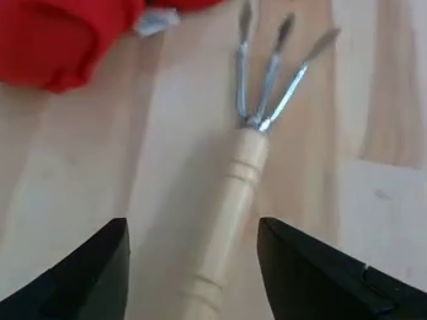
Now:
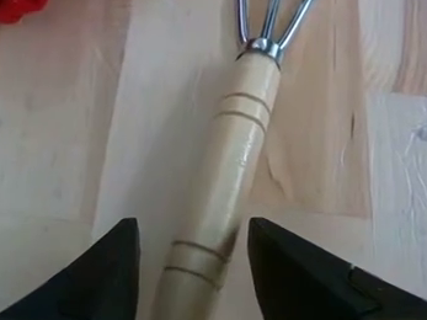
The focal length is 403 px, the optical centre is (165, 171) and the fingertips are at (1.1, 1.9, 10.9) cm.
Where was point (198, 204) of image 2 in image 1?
[202, 243]
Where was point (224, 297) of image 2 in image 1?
[221, 316]
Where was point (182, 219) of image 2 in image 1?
[189, 255]
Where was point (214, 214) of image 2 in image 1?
[214, 252]
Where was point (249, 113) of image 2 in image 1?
[243, 177]
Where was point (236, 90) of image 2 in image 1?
[235, 157]
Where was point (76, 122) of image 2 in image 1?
[108, 176]
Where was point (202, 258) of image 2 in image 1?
[205, 285]
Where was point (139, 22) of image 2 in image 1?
[160, 96]
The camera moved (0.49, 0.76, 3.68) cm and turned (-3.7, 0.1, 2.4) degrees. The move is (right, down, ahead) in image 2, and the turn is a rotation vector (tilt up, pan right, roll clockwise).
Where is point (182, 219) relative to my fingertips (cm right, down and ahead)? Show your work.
Same point in image 1: (189, 255)
Lens distortion: small
Without the rotation = (189, 255) rotated by (3.7, -0.1, -2.4) degrees = (191, 227)
Disparity in x = 191 - 182 = 9 px, too small to triangulate
Estimated depth ≈ 11.4 cm
Right of the camera = (x - centre x) * depth / focal length = (182 - 165) * 11.4 / 403 = 0.5 cm
Down from the camera = (y - centre y) * depth / focal length = (219 - 171) * 11.4 / 403 = 1.4 cm
From the fingertips = (right, down, depth) - fingertips = (0.5, 1.4, 11.4) - (1.1, 1.9, 10.9) = (-0.6, -0.5, 0.5) cm
Would closing now pinch that exact spot? maybe
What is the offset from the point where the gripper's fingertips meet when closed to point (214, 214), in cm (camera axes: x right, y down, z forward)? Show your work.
Same point in image 1: (214, 252)
Lens distortion: small
Without the rotation = (214, 252) rotated by (3.7, -0.1, -2.4) degrees = (216, 223)
Disparity in y = 223 - 214 = 9 px, too small to triangulate
Estimated depth ≈ 11.0 cm
Right of the camera = (x - centre x) * depth / focal length = (214 - 165) * 11.0 / 403 = 1.3 cm
Down from the camera = (y - centre y) * depth / focal length = (214 - 171) * 11.0 / 403 = 1.2 cm
From the fingertips = (right, down, depth) - fingertips = (1.3, 1.2, 11.0) - (1.1, 1.9, 10.9) = (0.2, -0.7, 0.1) cm
Would closing now pinch that exact spot? yes
